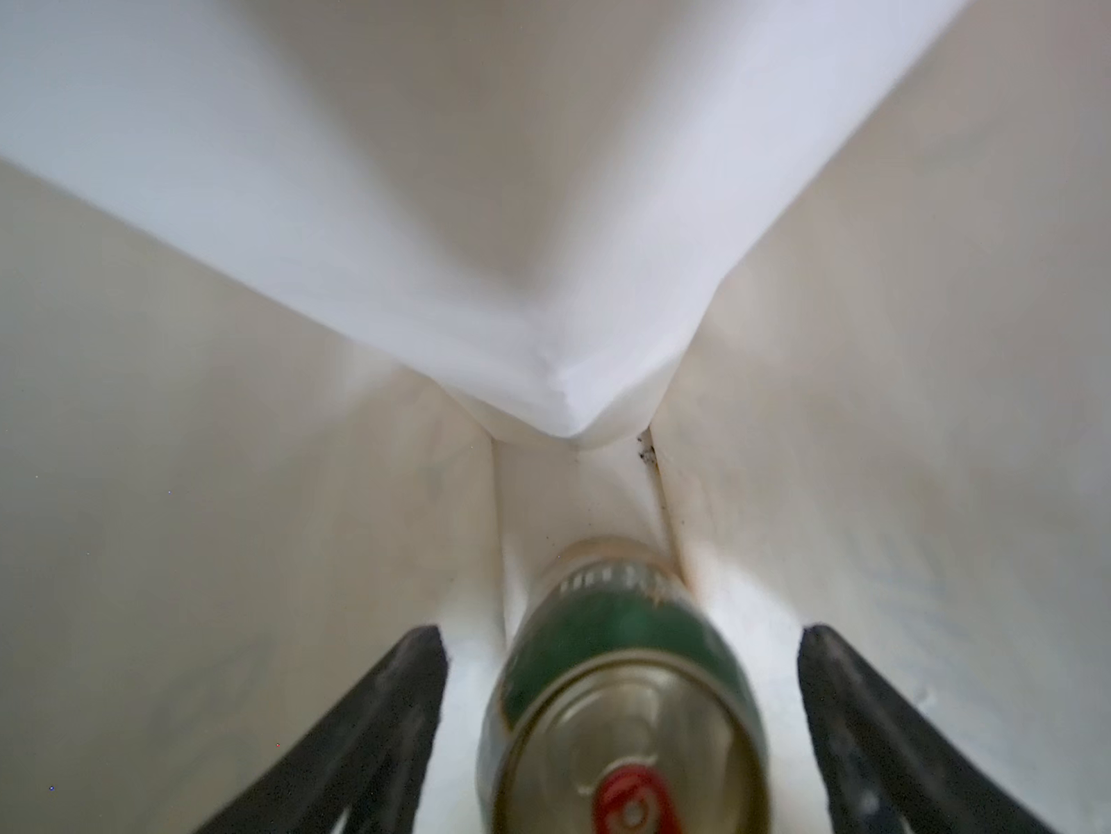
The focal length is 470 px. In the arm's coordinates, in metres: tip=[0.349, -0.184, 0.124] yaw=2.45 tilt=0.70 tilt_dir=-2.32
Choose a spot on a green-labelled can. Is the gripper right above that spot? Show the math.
Green-labelled can: pixel (622, 714)
Going straight down, the gripper lands at: (619, 653)
Offset right in the image: about 0.001 m
Offset up in the image: about -0.011 m
Image right, in the arm's axes = (cos(yaw), sin(yaw)) = (cos(2.45), sin(2.45)) = (-0.770, 0.638)
Image up, in the arm's axes = (-sin(yaw), cos(yaw)) = (-0.638, -0.770)
Move = offset right * image right + offset up * image up = 0.001 * (-0.770, 0.638) + (-0.011) * (-0.638, -0.770) = (0.006, 0.009) m
Target = tip + move = (0.349, -0.184) + (0.006, 0.009) = (0.355, -0.175) m
Length of the move = sqrt(0.006^2 + 0.009^2) = 0.011 m
Lined up (within 0.02 m)? 0.011 < 0.02, so yes
